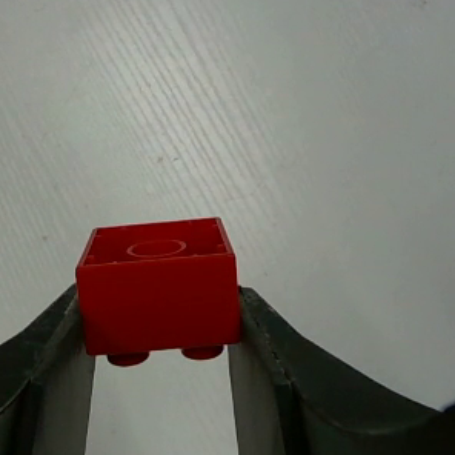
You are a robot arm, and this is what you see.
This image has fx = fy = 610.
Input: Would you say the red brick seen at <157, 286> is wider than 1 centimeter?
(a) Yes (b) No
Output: (a) Yes
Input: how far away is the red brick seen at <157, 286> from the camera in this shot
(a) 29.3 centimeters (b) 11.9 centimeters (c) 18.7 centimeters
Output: (b) 11.9 centimeters
